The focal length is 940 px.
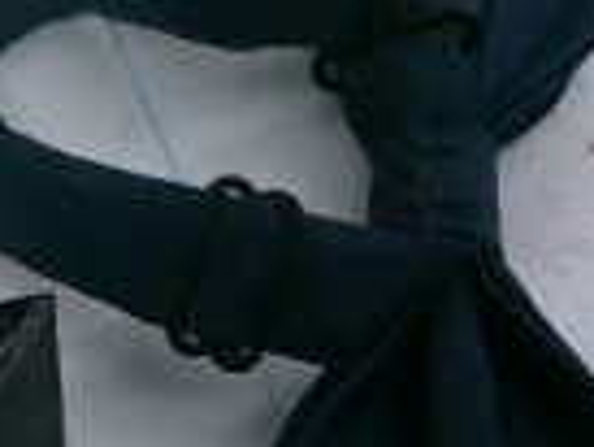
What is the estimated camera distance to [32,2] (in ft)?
0.51

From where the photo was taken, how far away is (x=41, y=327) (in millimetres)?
92

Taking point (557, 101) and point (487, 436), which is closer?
point (487, 436)

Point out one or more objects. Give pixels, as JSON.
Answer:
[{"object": "bow tie", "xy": [388, 331]}]

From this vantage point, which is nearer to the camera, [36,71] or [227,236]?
[227,236]

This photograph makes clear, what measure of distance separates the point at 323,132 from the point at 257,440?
50mm

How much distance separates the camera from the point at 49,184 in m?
0.12

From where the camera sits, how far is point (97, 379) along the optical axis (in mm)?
129

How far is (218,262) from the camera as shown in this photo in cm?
11.3

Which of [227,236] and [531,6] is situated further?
[531,6]

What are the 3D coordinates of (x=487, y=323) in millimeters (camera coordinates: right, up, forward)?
(23, -12, 114)

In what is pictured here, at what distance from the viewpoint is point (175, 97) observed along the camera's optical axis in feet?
0.50

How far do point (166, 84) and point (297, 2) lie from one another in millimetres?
30

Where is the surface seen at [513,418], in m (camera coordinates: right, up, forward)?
(0.026, -0.024, 0.112)

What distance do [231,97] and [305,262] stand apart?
0.05 m

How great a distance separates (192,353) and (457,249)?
0.118ft

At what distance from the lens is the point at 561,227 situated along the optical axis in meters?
0.14

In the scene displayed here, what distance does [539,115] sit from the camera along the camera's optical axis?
143 mm
